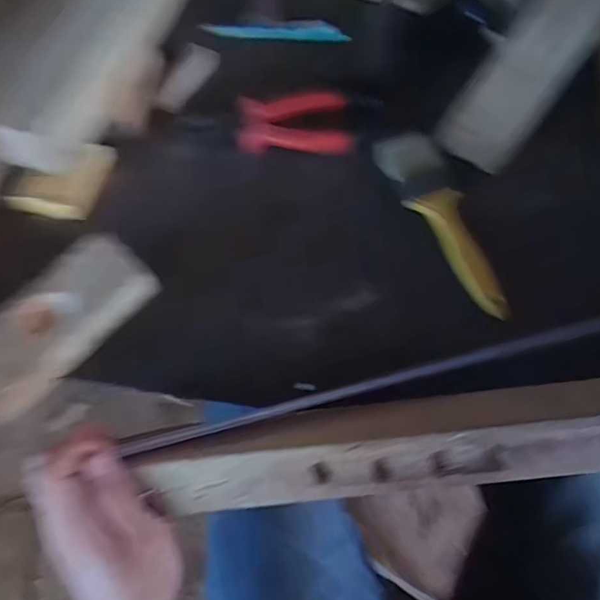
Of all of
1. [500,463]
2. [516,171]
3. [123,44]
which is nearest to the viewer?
[500,463]

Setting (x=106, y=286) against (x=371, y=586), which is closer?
(x=106, y=286)

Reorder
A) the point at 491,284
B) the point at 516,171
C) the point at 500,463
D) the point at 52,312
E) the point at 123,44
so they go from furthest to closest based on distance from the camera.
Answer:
1. the point at 516,171
2. the point at 123,44
3. the point at 491,284
4. the point at 52,312
5. the point at 500,463

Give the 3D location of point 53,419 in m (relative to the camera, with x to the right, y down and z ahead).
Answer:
(-0.490, 0.235, 1.005)

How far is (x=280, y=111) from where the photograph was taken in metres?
0.43

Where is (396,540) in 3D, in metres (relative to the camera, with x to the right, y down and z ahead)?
(0.194, 0.481, 1.003)

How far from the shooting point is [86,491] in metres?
0.30

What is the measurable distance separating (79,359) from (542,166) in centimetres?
51.5

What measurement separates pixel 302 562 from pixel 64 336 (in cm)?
27.8

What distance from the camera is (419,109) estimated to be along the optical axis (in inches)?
17.30

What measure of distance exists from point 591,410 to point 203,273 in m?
0.31

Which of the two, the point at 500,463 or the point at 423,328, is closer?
the point at 500,463

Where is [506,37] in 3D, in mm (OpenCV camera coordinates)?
(192, -246, 439)

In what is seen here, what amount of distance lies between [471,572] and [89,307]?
0.48 metres

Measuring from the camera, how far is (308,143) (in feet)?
1.39

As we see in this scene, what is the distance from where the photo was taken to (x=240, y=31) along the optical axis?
47.2 cm

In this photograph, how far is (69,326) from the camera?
0.35m

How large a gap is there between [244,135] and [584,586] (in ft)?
1.65

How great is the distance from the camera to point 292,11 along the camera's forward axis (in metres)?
0.49

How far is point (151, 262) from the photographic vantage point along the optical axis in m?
0.39

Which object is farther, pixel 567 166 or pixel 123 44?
pixel 567 166

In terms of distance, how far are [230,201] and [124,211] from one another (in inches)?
3.30

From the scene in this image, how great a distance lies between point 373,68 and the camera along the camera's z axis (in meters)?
0.45
